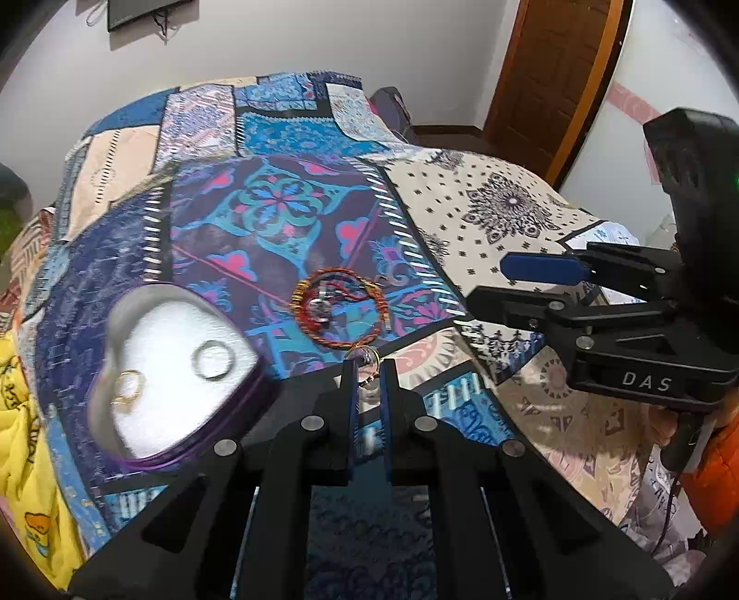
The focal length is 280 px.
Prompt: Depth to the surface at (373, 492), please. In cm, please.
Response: 11.2 centimeters

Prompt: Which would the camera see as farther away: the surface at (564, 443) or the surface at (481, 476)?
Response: the surface at (564, 443)

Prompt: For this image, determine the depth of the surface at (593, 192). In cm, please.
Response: 80.9 centimeters

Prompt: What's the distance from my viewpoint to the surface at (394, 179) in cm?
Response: 25.7 centimeters

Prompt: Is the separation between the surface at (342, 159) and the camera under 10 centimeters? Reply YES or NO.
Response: NO

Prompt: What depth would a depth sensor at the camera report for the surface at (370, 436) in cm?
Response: 13.3 centimeters

